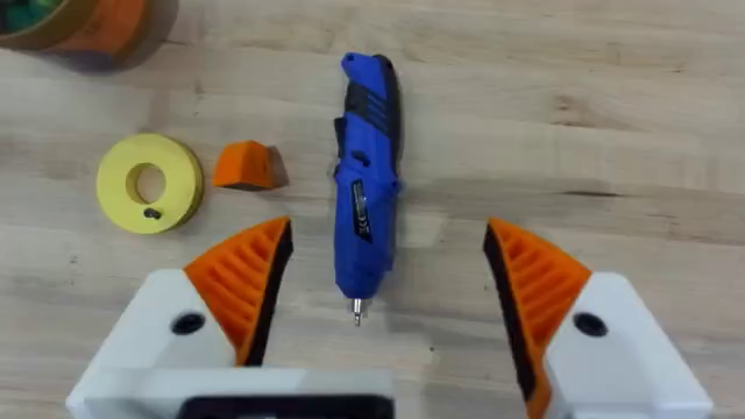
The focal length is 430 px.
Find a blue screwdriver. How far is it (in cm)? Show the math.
Position in the image: (368, 126)
Opposite edges: (367, 56), (367, 299)
Apparent size = 299 - 56 = 243 px
Physical size ~ 20.1 cm
Depth = focal length * physical size / apparent size = 430 * 20.1 / 243 = 35.6 cm
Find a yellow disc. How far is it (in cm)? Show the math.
Position in the image: (141, 150)
Opposite edges: (97, 183), (201, 183)
Apparent size = 201 - 97 = 104 px
Physical size ~ 9.3 cm
Depth = focal length * physical size / apparent size = 430 * 9.3 / 104 = 38.5 cm
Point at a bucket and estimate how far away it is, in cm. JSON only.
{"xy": [91, 30], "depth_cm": 33.0}
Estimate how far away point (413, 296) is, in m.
0.38
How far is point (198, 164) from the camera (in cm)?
38.5
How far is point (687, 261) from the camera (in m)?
0.37
